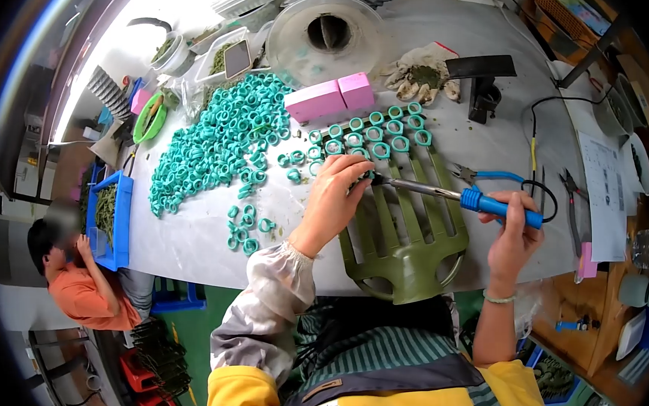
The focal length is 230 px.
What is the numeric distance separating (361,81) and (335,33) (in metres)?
0.27

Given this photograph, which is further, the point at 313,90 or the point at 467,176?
the point at 313,90

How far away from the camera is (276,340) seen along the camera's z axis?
1.014 feet

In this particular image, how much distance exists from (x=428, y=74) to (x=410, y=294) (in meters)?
0.43

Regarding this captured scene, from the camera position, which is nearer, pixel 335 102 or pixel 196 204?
pixel 335 102

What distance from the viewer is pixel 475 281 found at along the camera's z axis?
313 millimetres

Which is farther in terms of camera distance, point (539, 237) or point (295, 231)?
point (295, 231)

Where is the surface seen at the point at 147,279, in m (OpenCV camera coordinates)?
(-0.868, 0.347, 0.833)

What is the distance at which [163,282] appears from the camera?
1.38 metres

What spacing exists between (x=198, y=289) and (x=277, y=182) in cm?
134.0

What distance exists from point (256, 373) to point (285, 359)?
0.226 feet

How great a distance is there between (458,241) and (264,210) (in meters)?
0.36

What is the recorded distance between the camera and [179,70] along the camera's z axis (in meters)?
0.67

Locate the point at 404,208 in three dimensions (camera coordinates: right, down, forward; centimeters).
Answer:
(12.6, 0.8, 34.8)

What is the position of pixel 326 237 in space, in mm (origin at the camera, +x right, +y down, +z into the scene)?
(3, 46, 306)

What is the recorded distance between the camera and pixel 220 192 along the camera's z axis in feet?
1.68

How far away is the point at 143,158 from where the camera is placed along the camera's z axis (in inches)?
27.13

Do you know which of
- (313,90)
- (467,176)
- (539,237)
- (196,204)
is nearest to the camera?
(539,237)

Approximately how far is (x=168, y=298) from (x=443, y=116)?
6.508 ft

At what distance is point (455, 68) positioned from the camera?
0.34 meters

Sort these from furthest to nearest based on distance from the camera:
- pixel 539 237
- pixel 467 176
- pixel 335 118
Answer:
pixel 335 118, pixel 467 176, pixel 539 237

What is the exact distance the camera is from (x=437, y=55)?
1.277 ft

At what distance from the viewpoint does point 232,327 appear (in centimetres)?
27.5
